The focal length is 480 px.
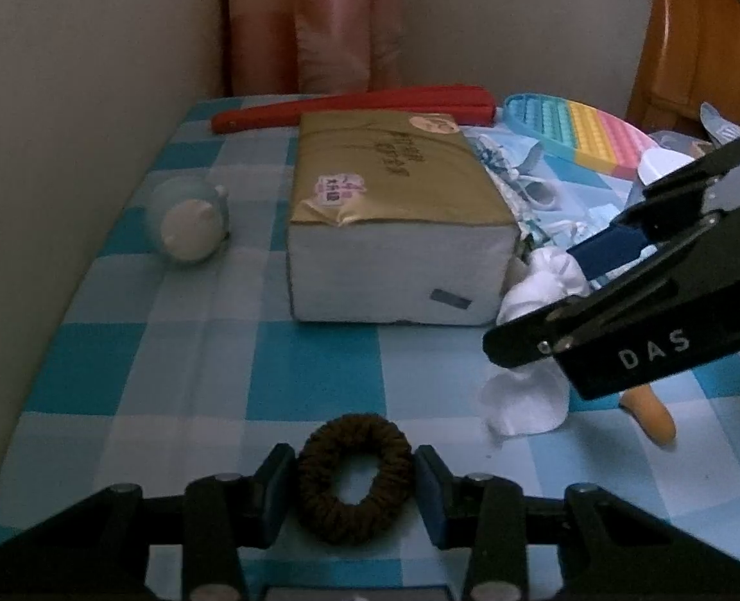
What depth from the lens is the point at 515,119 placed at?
453mm

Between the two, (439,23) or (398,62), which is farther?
(439,23)

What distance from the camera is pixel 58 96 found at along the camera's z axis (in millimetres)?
196

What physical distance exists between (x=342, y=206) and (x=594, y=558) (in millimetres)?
154

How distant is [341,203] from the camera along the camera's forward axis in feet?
0.614

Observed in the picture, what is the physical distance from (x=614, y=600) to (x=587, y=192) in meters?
0.368

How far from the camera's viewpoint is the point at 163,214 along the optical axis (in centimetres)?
22.1

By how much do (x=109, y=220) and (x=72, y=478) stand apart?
18.5cm

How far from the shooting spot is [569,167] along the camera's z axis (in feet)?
1.308

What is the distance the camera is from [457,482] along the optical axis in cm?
10.7

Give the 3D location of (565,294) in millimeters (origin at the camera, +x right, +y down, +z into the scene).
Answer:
(84, -4, 193)

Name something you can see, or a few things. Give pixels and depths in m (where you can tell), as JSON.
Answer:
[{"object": "round pale toy", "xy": [188, 220], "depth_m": 0.224}, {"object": "gold tissue pack", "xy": [393, 213], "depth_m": 0.186}, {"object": "brown scrunchie", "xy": [361, 524], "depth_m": 0.134}, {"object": "blue checked tablecloth", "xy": [207, 374], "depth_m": 0.195}, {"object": "red folded fan", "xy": [361, 104]}]

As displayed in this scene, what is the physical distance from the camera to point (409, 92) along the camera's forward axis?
451 mm

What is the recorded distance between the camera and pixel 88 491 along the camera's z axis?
5.74 inches

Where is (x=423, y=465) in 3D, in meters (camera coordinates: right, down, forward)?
(0.015, 0.046, 0.128)

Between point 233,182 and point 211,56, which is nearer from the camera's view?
point 233,182

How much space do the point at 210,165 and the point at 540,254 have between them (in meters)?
0.257

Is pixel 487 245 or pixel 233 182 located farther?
pixel 233 182
